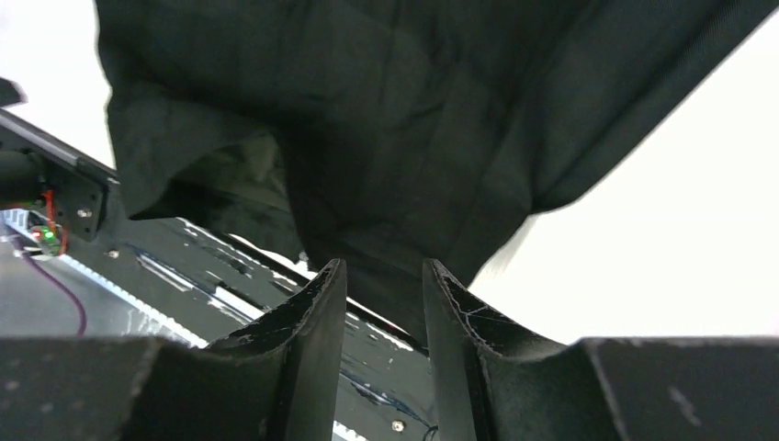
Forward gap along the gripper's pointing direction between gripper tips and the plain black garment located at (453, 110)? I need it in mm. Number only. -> 151
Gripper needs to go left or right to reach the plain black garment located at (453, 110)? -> right
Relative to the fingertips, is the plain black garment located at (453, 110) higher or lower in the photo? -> higher
